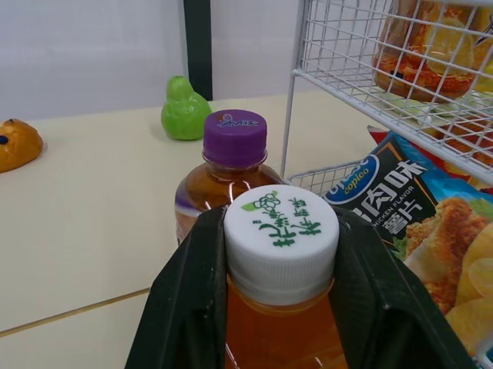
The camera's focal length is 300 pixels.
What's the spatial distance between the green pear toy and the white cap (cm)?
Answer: Best guess: 37.7 cm.
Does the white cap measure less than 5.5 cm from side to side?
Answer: yes
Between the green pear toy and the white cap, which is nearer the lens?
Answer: Looks like the white cap.
